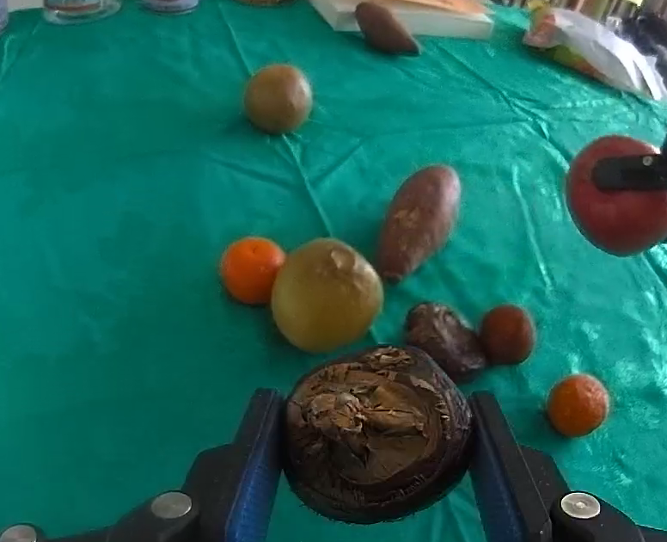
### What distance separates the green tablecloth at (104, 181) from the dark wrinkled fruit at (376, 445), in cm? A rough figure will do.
About 27cm.

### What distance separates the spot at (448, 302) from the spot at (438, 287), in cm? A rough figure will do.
About 1cm.

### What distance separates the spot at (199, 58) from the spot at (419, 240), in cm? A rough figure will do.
About 28cm.

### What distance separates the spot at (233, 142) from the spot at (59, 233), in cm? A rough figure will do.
About 14cm.

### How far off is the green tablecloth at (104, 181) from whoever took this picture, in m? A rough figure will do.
0.31m from the camera.

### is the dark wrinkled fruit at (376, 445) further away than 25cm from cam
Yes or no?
no

